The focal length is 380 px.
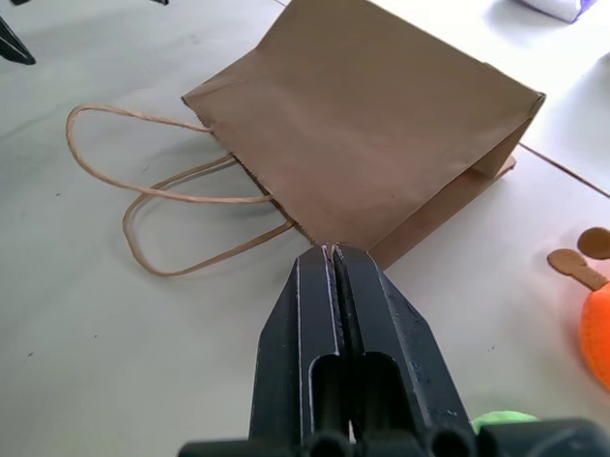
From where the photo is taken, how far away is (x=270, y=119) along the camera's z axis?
25.5 cm

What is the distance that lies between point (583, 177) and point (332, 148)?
18.6 centimetres

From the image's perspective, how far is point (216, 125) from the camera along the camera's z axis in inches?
10.09

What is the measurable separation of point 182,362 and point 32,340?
0.087m

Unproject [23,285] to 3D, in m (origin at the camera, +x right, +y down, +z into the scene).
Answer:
(-0.170, 0.035, 0.225)

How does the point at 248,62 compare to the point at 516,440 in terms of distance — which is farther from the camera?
the point at 248,62

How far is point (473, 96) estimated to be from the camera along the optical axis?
220 millimetres

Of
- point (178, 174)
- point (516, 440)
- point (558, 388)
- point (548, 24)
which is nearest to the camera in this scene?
point (516, 440)

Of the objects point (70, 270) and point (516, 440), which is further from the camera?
point (70, 270)

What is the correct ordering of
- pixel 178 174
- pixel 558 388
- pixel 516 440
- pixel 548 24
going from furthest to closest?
pixel 548 24, pixel 178 174, pixel 558 388, pixel 516 440

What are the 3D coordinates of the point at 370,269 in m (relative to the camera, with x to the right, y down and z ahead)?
(0.013, 0.008, 0.079)

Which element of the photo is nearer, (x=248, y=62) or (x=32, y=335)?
(x=32, y=335)

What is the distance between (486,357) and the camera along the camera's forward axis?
7.92 inches

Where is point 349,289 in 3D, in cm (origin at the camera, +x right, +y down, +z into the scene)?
(0.9, 1.2, 7.4)

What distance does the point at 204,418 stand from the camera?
7.21 inches

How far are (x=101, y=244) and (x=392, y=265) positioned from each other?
0.184 metres

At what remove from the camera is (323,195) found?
0.707ft

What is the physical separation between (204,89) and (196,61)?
11.1 centimetres

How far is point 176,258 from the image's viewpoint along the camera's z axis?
0.234m

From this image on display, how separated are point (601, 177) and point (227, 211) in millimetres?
265

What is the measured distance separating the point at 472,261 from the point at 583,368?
0.076 metres

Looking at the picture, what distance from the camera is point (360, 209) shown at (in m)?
0.206

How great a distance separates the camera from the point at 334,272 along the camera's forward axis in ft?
0.269
